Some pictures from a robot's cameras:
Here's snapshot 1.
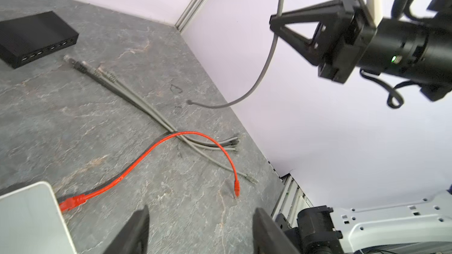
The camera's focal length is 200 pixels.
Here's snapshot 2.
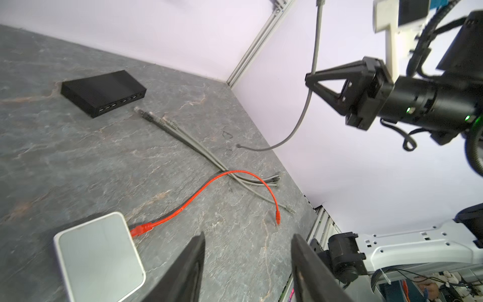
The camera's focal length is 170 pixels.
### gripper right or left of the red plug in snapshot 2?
right

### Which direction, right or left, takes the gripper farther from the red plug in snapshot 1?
right

